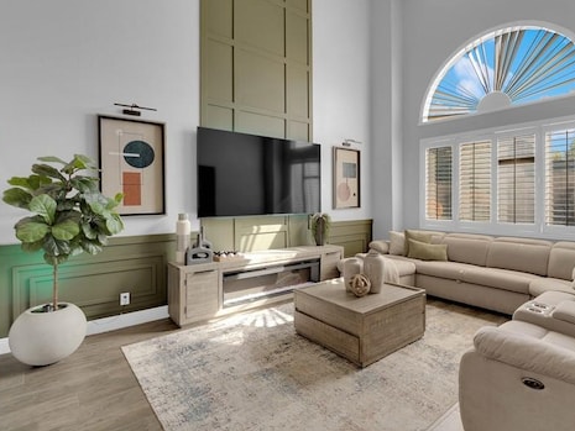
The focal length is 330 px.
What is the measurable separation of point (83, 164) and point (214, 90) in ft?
5.95

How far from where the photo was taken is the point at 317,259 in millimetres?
4534

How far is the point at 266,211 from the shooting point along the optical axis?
173 inches

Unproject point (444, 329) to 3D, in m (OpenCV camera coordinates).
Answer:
(1.53, 1.10, 3.13)

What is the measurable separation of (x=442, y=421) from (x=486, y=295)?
212cm

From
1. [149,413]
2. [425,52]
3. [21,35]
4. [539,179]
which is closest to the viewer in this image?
[149,413]

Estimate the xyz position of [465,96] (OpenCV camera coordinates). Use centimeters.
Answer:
(268, -178, 467)

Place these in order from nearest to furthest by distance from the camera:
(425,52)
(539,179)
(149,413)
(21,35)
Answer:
(149,413), (21,35), (539,179), (425,52)

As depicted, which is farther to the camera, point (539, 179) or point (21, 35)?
point (539, 179)

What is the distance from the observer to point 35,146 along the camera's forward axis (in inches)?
125

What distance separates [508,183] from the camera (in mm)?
4176

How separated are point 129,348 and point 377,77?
513 centimetres

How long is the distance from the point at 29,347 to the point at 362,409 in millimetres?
2421

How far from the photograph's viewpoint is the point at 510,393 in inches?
58.2

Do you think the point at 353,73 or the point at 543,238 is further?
the point at 353,73

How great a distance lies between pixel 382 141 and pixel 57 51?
168 inches

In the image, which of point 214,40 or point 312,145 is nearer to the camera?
point 214,40

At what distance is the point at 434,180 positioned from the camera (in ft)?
16.6

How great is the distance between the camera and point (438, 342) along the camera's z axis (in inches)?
112

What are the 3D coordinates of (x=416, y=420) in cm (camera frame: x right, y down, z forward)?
(75, 118, 191)

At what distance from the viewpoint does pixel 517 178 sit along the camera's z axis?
4.09 metres

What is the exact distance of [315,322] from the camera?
2.89 metres

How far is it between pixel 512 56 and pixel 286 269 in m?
4.20
